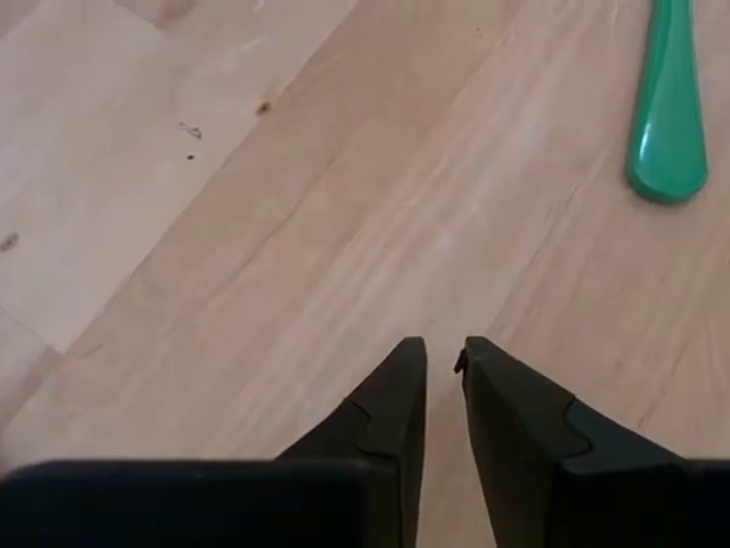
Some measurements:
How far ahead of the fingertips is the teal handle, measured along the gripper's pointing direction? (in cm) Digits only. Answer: 5.4
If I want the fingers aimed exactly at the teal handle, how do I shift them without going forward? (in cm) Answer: right 6.9 and up 4.1
